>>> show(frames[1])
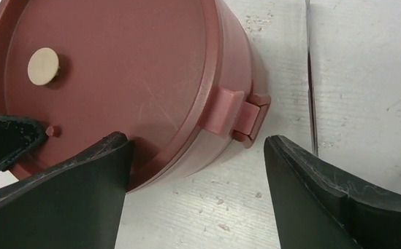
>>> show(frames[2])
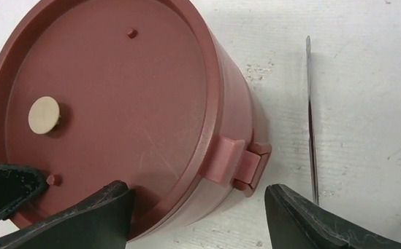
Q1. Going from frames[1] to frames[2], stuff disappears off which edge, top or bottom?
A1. bottom

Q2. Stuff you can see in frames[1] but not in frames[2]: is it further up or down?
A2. down

